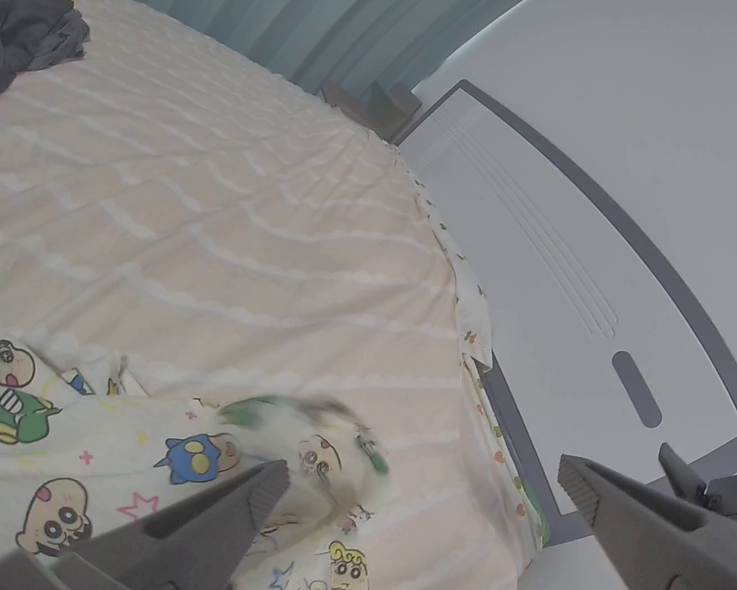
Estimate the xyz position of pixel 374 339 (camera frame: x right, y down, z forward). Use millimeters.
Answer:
(7, 57, 378)

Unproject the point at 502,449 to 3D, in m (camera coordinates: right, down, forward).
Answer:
(0.245, 0.291, 0.464)

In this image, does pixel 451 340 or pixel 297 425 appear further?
pixel 451 340

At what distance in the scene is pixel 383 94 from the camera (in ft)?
4.046

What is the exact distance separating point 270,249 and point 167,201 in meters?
0.142

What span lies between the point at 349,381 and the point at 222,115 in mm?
567

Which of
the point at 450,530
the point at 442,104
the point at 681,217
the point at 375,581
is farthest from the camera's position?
the point at 442,104

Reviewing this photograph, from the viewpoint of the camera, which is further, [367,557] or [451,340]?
[451,340]

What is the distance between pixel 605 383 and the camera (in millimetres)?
423

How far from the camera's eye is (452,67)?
3.734ft

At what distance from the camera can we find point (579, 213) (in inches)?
22.03

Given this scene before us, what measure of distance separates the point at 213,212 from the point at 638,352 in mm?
725

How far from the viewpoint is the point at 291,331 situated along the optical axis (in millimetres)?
324

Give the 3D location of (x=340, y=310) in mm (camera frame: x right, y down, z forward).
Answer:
(-36, 19, 371)

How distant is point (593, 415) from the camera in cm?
42.1

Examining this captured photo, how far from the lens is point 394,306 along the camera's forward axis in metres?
0.410

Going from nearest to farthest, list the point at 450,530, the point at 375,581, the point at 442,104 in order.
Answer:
1. the point at 375,581
2. the point at 450,530
3. the point at 442,104

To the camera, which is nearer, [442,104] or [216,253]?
[216,253]

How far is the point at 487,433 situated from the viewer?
1.576 ft

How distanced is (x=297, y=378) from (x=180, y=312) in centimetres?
13.2

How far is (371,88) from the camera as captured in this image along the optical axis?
4.401 ft

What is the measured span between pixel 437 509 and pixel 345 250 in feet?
1.191

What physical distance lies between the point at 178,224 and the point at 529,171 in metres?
0.796
